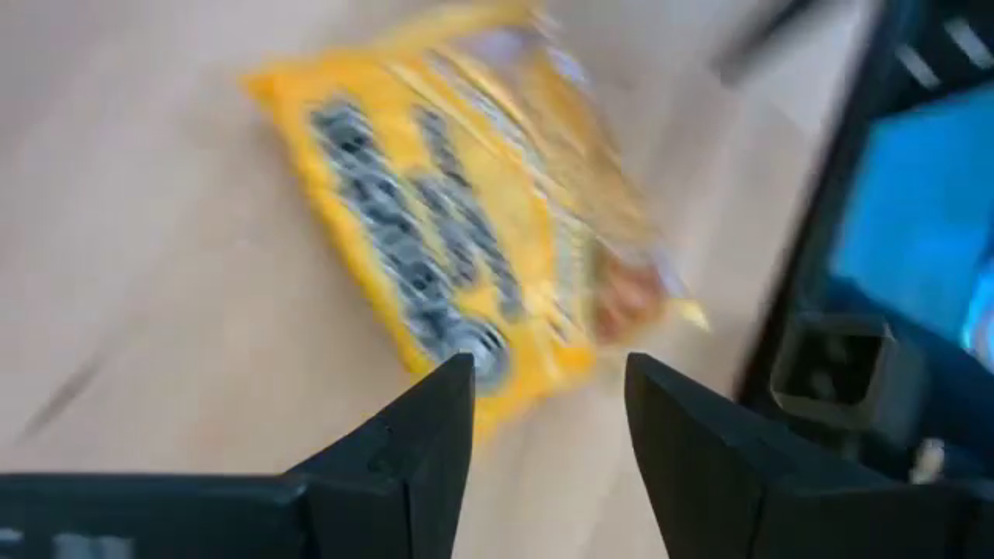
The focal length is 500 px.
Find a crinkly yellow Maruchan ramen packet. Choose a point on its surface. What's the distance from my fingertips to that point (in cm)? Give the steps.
Where the fingertips would meet: at (548, 372), depth ≈ 11.0 cm
Crinkly yellow Maruchan ramen packet: at (471, 194), depth ≈ 15.8 cm
Forward = object depth - fingertip depth = 15.8 - 11.0 = 4.8 cm
Right of the fingertips ≈ -2.0 cm
Down from the fingertips ≈ -4.7 cm
Total distance = √(forward² + right² + down²) = √(4.8² + (-2.0)² + (-4.7)²) = 7.0 cm
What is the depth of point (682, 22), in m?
0.245
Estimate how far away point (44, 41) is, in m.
0.149
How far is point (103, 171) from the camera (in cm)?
15.2
